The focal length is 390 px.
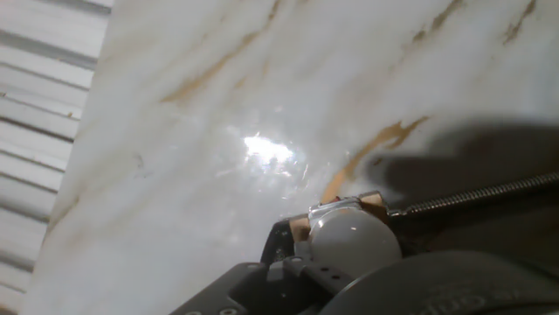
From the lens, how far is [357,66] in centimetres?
31.7

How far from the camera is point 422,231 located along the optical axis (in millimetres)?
313

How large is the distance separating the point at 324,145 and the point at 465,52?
0.433ft

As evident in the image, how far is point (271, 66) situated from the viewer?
322 mm

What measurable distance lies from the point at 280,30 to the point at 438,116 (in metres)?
0.144

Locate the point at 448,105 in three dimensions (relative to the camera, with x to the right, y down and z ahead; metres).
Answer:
(0.129, -0.042, 0.313)

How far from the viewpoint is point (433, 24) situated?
0.314 m

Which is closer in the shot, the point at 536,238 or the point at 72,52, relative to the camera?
the point at 536,238

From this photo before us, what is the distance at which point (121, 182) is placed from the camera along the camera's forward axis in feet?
1.080

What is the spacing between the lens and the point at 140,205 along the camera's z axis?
1.075ft

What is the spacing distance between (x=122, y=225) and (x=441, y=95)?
10.98 inches

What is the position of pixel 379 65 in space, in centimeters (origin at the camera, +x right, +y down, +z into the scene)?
(7.6, -7.5, 31.6)

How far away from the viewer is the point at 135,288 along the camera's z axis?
1.070 feet

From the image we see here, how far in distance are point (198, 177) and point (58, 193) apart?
0.120m

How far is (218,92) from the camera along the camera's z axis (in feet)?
1.064

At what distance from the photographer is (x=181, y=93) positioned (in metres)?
0.326

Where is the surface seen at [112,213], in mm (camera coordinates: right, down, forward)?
(-143, 45, 329)

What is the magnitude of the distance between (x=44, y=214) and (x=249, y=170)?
6.99 inches

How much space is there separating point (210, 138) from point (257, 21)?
4.05 inches
